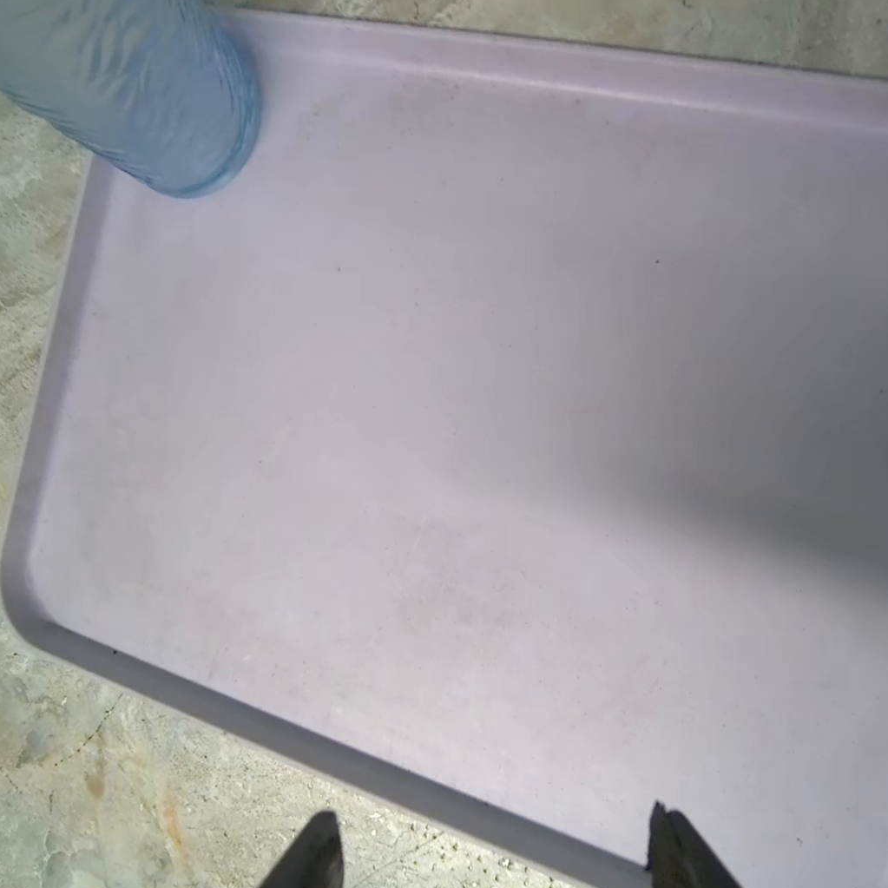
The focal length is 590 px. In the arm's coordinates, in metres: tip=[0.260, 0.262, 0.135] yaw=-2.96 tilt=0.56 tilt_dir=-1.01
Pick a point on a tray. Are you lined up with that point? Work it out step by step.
Tray: pixel (537, 403)
Going straight down, the gripper lands at: (561, 672)
Offset right in the image ≈ -0.008 m
Offset up in the image ≈ 0.094 m
Image right, in the arm's axes = (cos(yaw), sin(yaw)) = (cos(-2.96), sin(-2.96)) = (-0.984, -0.181)
Image up, in the arm's axes = (-sin(yaw), cos(yaw)) = (0.181, -0.984)
Move = offset right × image right + offset up × image up = -0.008 × (-0.984, -0.181) + 0.094 × (0.181, -0.984) = (0.025, -0.091) m
New position = tip + move = (0.260, 0.262) + (0.025, -0.091) = (0.285, 0.171) m
Length of the move = √(0.025² + (-0.091)²) = 0.094 m
Lined up (within 0.02 m)? 0.094 ≥ 0.02, so no
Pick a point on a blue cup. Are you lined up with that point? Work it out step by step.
Blue cup: pixel (123, 77)
Going straight down, the gripper lands at: (561, 672)
Offset right in the image ≈ -0.135 m
Offset up in the image ≈ 0.188 m
Image right, in the arm's axes = (cos(yaw), sin(yaw)) = (cos(-2.96), sin(-2.96)) = (-0.984, -0.181)
Image up, in the arm's axes = (-sin(yaw), cos(yaw)) = (0.181, -0.984)
Move = offset right × image right + offset up × image up = -0.135 × (-0.984, -0.181) + 0.188 × (0.181, -0.984) = (0.167, -0.161) m
New position = tip + move = (0.260, 0.262) + (0.167, -0.161) = (0.427, 0.101) m
Length of the move = √(0.167² + (-0.161)²) = 0.232 m
Lined up (within 0.02 m)? 0.232 ≥ 0.02, so no
